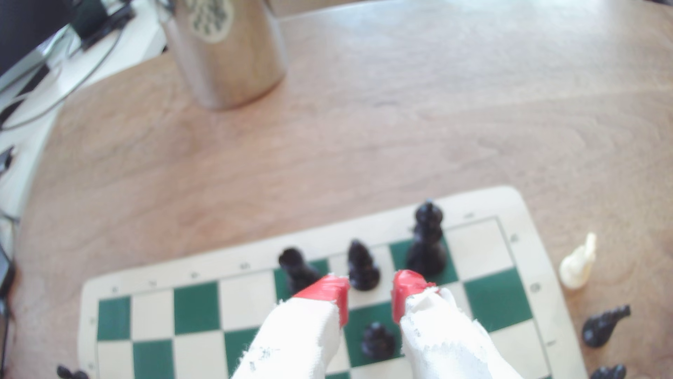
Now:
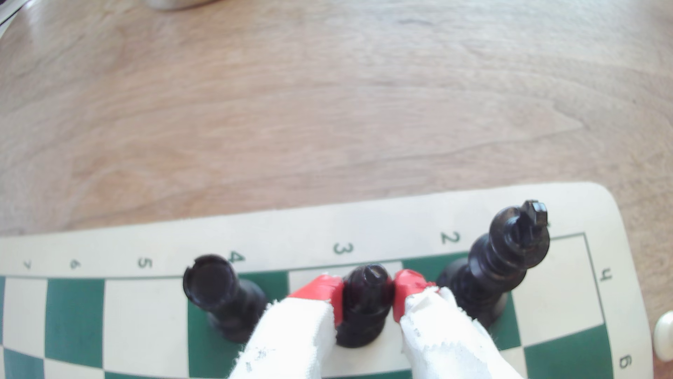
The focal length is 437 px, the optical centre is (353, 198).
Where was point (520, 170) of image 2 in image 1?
[454, 187]
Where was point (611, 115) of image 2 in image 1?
[521, 139]
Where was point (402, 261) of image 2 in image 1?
[387, 245]
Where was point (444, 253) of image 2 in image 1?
[409, 237]
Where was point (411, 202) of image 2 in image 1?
[390, 214]
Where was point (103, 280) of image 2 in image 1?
[218, 280]
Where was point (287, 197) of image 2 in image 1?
[323, 220]
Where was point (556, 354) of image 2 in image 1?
[483, 284]
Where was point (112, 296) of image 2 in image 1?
[226, 288]
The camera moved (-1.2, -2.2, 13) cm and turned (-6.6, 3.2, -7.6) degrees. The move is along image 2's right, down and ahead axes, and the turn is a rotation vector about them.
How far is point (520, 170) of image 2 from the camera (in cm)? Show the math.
Match in image 1: (454, 187)
Lens distortion: too large to triangulate
Estimated depth ≈ 16.3 cm
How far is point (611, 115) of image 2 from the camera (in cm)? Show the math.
Match in image 1: (521, 139)
Lens distortion: too large to triangulate
Estimated depth ≈ 17.9 cm
